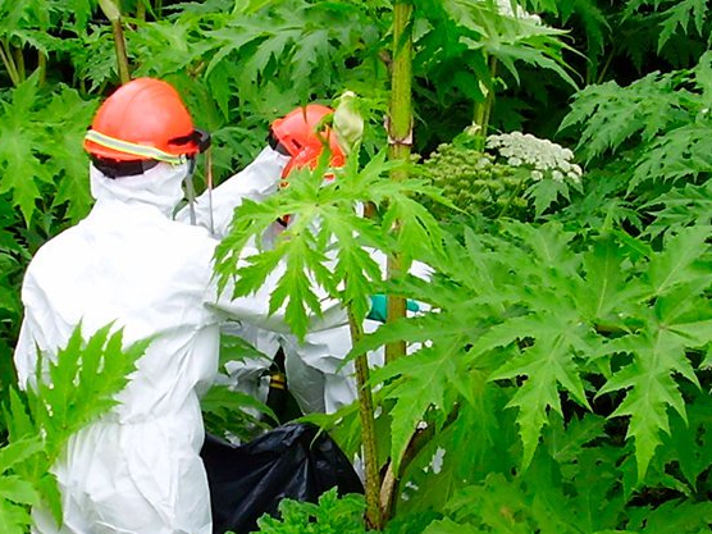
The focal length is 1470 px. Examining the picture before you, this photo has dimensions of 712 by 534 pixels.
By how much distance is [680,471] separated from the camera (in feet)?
10.2

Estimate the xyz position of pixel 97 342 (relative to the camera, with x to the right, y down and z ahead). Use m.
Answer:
(-0.55, 0.16, 3.10)

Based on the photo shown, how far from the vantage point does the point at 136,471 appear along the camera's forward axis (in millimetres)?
3229

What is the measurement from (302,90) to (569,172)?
0.75 meters

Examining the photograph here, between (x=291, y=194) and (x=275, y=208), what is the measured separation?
75mm

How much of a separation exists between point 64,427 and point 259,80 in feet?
3.90

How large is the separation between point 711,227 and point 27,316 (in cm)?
158

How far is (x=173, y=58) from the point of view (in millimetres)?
3878

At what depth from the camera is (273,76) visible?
3.90m

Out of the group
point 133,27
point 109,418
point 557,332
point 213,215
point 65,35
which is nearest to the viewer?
point 557,332

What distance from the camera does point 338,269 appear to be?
8.76 feet

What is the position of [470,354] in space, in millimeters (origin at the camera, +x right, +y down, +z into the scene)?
(204, 156, 2614)

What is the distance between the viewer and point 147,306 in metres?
3.25

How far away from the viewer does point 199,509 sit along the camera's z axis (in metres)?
3.32

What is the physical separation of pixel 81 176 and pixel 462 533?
1.54 m

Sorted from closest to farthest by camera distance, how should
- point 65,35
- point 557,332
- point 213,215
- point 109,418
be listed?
point 557,332 < point 109,418 < point 213,215 < point 65,35

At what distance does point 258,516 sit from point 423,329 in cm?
96

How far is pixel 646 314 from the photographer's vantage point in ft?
8.41

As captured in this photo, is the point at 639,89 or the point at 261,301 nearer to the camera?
the point at 261,301

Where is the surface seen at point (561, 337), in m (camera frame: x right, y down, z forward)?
(0.35, 0.12, 2.53)

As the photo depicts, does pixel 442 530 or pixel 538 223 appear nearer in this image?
pixel 442 530

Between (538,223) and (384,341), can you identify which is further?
(538,223)

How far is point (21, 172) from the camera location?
352cm
